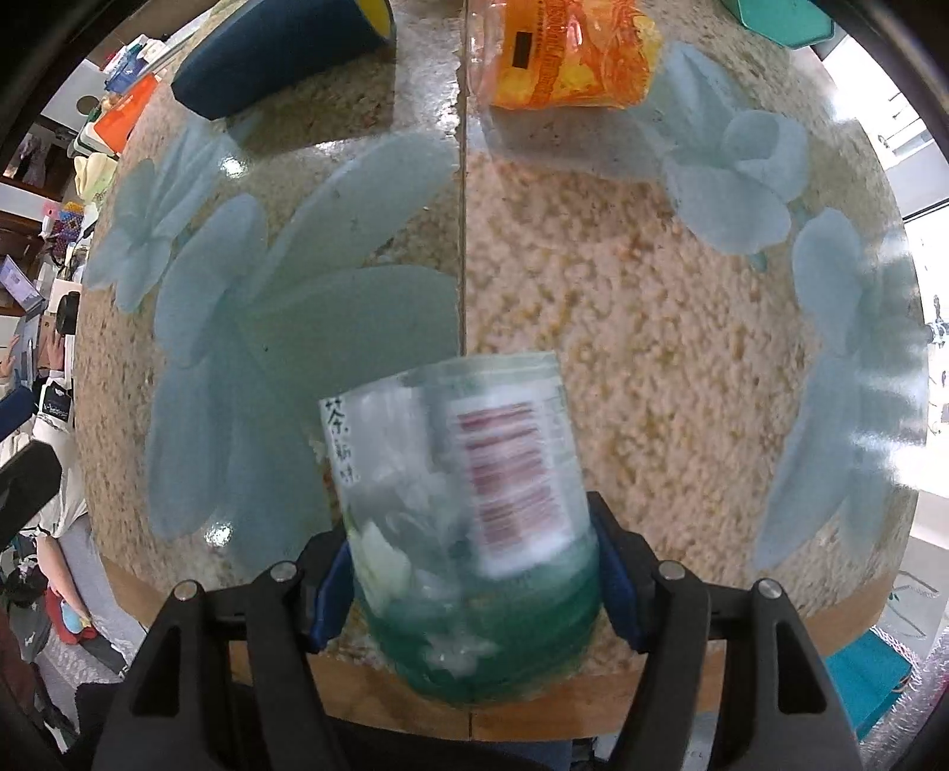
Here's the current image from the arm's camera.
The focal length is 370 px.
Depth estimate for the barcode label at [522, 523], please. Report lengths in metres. 0.064 m
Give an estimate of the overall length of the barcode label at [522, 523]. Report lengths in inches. 1.3 in
